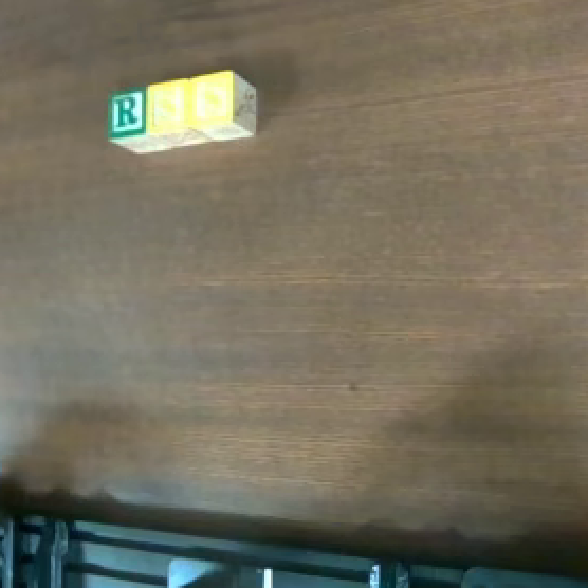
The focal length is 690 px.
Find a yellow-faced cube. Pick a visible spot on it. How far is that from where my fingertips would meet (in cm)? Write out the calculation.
Where the fingertips would meet: pixel (299, 578), depth ≈ 9.5 cm
Yellow-faced cube: pixel (225, 94), depth ≈ 40.2 cm
Ahead = object depth − fingertip depth = 40.2 − 9.5 = 30.7 cm
Right of the fingertips ≈ -4.4 cm
Down from the fingertips ≈ -17.1 cm
Straight-line distance = √(ahead² + right² + down²) = √(30.7² + (-4.4)² + (-17.1)²) = 35.4 cm
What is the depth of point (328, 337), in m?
0.403
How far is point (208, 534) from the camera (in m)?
0.430
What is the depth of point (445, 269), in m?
0.377
